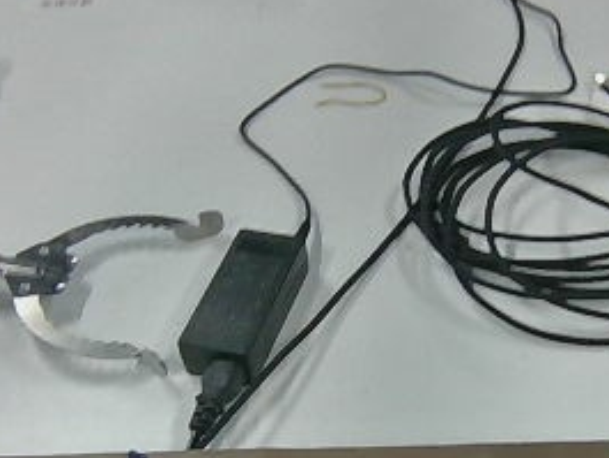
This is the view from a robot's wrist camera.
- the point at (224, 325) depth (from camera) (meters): 0.632
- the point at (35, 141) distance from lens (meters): 0.845
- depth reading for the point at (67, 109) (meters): 0.873
